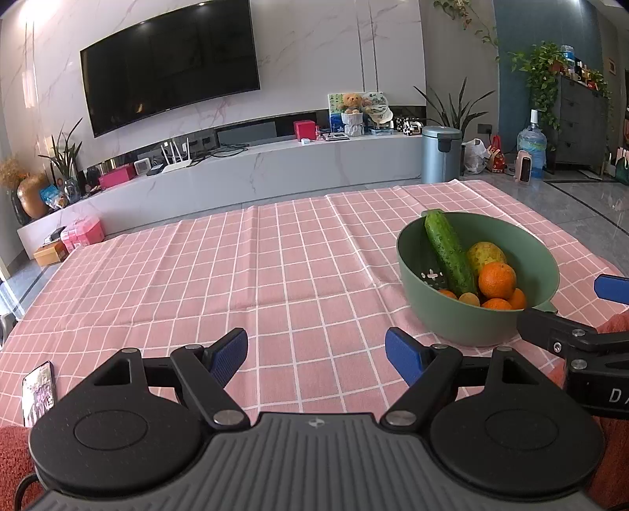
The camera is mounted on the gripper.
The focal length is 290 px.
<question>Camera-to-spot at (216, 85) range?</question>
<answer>roughly 1.47 m</answer>
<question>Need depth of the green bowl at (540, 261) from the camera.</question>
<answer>roughly 0.28 m</answer>
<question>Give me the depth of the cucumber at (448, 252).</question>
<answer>roughly 0.32 m</answer>
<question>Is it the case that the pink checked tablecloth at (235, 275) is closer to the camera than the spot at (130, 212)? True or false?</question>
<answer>true</answer>
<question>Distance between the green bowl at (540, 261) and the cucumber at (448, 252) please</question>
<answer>roughly 0.12 m</answer>
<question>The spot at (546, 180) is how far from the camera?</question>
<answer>roughly 1.75 m</answer>
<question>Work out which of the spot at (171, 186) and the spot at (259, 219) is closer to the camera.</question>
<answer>the spot at (259, 219)</answer>
